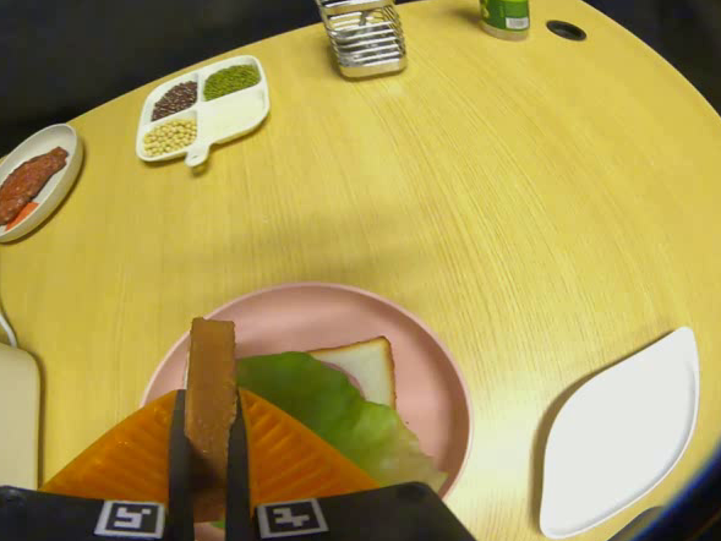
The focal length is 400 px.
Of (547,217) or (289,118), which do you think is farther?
(289,118)

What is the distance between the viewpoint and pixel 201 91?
38.3 cm

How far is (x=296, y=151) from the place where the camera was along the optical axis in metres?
0.341

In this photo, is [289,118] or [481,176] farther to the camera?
[289,118]

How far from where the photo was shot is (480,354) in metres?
0.246

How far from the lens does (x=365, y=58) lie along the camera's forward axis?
0.344 m

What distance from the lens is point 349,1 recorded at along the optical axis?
0.933 ft

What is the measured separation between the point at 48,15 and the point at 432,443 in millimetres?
676

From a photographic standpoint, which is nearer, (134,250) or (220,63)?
(134,250)

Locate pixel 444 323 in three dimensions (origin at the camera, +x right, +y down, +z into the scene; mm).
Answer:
(57, 39, 257)

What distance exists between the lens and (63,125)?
1.321ft

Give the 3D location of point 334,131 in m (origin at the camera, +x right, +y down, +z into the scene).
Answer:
(-0.017, -0.142, 0.344)

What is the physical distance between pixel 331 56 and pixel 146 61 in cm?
28.7

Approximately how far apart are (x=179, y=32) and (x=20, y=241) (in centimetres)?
39.8

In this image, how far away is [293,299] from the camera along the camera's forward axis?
0.248 m

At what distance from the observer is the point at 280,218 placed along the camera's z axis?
310 mm

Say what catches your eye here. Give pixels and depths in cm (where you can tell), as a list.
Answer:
- wooden table (523, 187): 28.8 cm
- white tray (618, 431)
- pink plate (436, 358): 22.7 cm
- wire rack (360, 26)
- leafy greens (336, 409)

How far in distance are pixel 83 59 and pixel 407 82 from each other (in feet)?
1.500
